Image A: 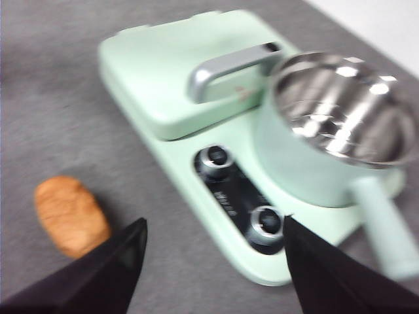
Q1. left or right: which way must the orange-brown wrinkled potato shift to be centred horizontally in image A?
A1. Right.

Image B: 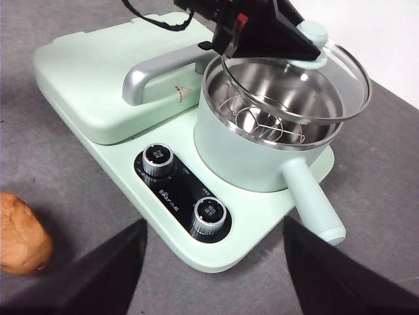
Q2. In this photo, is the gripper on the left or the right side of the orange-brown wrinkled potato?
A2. Right.

